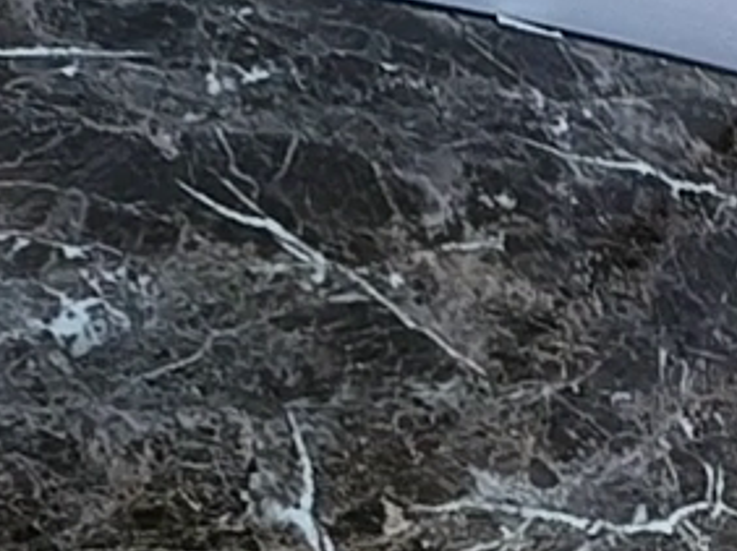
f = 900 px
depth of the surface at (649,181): 59.7 centimeters
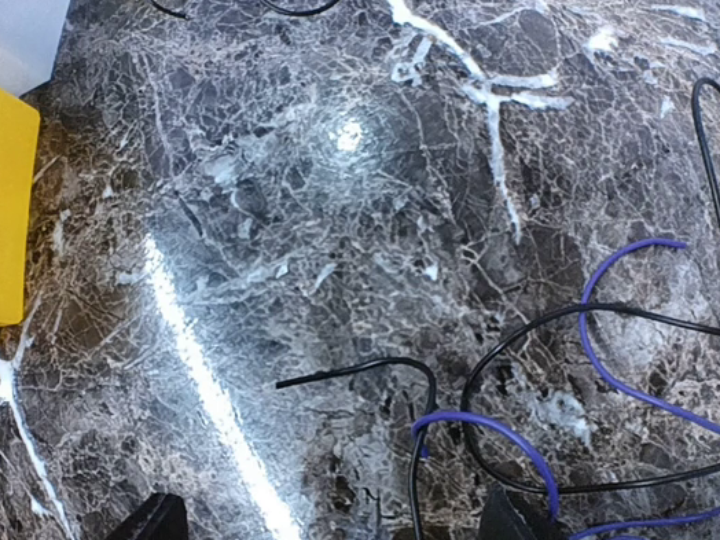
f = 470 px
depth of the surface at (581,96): 13.1 centimeters
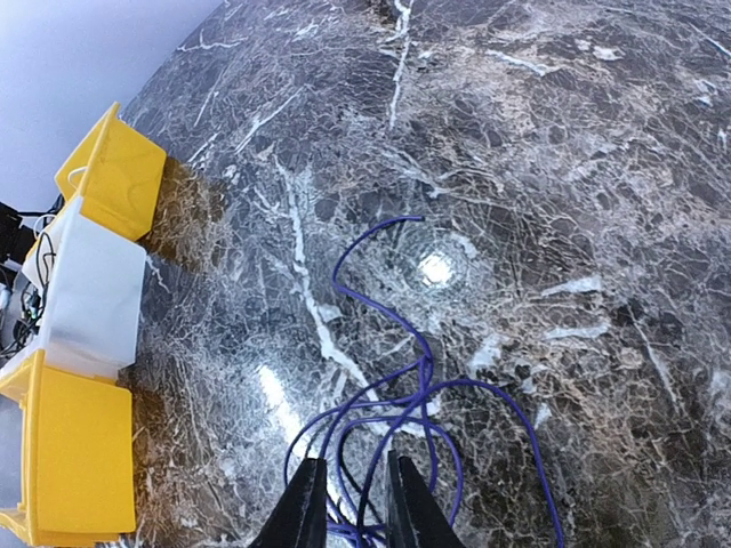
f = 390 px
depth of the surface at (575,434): 10.9 centimeters
